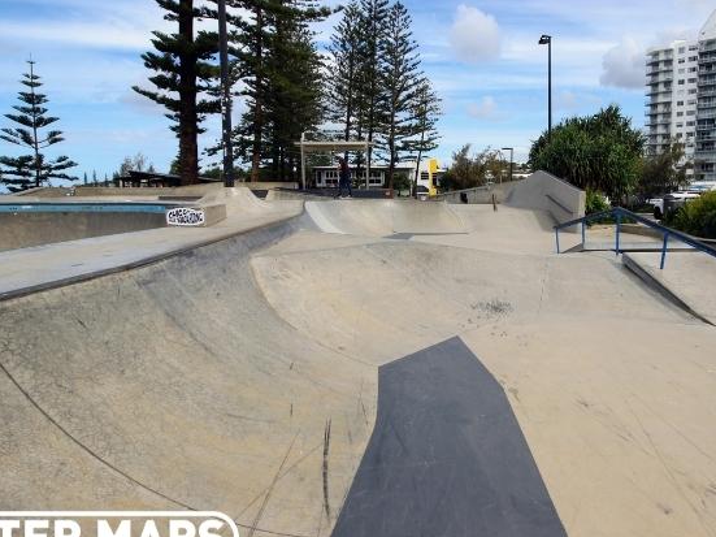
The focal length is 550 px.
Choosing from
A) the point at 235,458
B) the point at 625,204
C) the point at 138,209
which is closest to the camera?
the point at 235,458

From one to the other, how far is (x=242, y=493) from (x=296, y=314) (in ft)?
9.68

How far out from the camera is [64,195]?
22.1 m

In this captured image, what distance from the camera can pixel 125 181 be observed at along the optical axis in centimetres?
3394

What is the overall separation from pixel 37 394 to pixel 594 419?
10.5 ft

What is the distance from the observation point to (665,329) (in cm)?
575

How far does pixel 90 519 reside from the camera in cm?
239

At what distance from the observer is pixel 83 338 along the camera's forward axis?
3375 mm

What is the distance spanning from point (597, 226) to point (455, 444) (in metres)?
18.6

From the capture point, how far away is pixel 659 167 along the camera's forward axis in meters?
45.8

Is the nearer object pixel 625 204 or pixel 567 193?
pixel 567 193

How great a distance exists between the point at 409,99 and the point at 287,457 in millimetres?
41778

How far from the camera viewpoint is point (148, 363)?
3.58 m

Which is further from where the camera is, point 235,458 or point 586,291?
point 586,291

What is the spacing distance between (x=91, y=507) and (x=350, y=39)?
43.4 metres

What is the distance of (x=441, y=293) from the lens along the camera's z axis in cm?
712

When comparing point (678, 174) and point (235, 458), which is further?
point (678, 174)

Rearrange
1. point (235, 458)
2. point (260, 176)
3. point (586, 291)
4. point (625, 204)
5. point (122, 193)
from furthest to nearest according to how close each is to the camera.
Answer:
point (260, 176) > point (625, 204) > point (122, 193) > point (586, 291) > point (235, 458)

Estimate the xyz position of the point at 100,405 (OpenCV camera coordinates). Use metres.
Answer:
(-1.30, 0.69, 3.02)

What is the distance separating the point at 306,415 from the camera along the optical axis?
3652 millimetres

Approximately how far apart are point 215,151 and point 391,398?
141ft

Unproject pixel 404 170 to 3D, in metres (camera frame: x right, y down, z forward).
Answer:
(5.62, -11.53, 63.83)

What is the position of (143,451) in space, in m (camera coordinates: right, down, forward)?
(-1.02, 0.88, 2.87)
